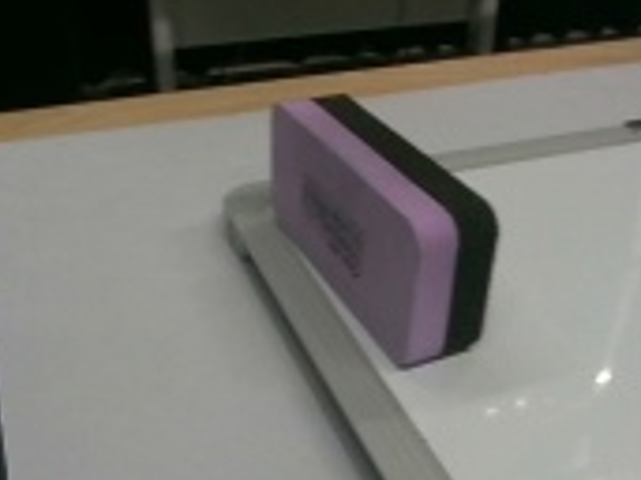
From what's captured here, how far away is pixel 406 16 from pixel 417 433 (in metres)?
1.83

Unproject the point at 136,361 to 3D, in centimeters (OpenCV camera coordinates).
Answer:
(-6.0, 4.0, 26.6)

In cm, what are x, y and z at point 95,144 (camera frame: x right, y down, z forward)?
(-11.4, -4.8, 41.8)

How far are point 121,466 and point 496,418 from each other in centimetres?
10.7

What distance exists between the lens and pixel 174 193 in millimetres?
371

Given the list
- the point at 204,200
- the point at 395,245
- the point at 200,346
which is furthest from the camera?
the point at 204,200

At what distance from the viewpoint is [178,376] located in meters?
0.26

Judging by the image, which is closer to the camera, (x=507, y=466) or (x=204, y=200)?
(x=507, y=466)

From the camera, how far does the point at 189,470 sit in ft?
0.73

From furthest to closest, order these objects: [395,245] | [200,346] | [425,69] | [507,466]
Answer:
[425,69] → [200,346] → [395,245] → [507,466]

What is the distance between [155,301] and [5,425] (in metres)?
0.07

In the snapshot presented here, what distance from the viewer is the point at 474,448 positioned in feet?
0.72

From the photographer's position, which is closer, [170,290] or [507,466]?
[507,466]

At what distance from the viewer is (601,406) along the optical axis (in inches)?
9.26

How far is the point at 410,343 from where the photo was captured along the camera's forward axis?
240mm

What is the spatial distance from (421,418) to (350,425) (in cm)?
2.1

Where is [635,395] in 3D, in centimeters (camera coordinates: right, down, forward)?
(9.4, 4.7, 24.0)

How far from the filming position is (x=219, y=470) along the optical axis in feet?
0.73

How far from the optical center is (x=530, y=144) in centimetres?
39.0

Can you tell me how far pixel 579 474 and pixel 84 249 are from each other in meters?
0.21

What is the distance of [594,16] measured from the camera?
8.634 feet

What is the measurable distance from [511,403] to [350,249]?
70mm

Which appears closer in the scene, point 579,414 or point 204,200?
point 579,414
